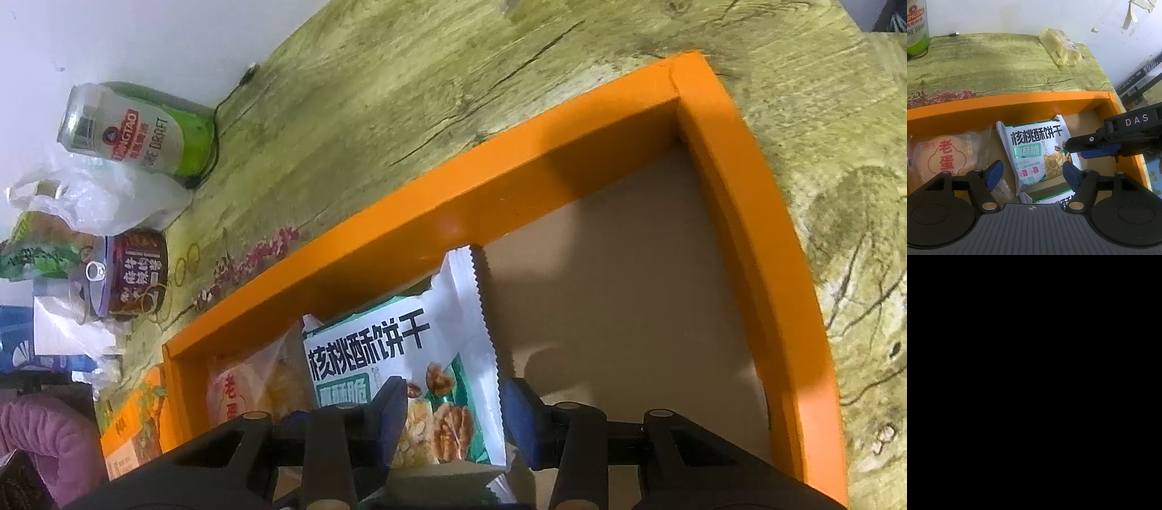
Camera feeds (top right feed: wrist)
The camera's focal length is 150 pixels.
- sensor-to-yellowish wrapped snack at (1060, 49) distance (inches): 11
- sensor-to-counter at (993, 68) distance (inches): 10
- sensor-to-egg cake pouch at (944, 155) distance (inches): 5
